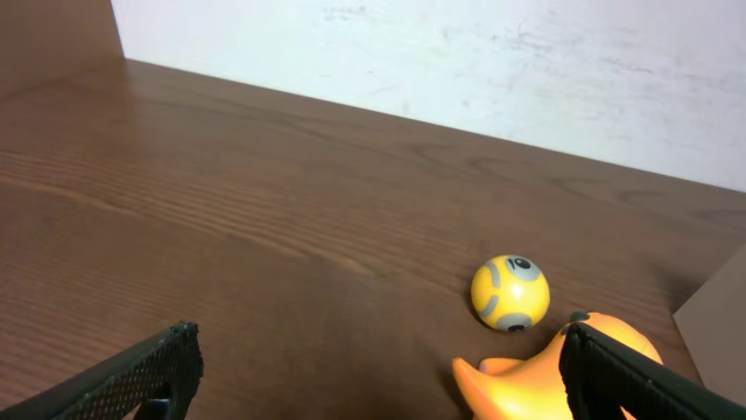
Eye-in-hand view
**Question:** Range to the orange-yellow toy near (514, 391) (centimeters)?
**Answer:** 20.1 centimeters

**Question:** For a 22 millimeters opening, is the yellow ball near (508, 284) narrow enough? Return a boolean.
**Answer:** False

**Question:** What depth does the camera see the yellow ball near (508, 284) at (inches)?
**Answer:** 10.8 inches

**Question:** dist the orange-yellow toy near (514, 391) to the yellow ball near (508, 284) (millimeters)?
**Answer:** 87 millimeters

